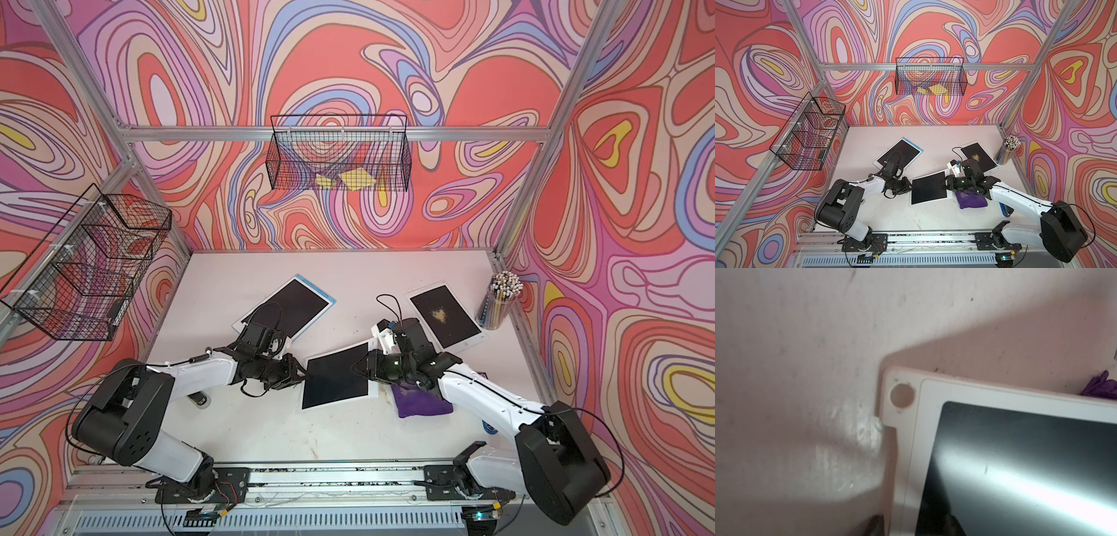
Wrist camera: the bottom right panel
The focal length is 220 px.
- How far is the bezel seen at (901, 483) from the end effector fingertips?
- 26 millimeters
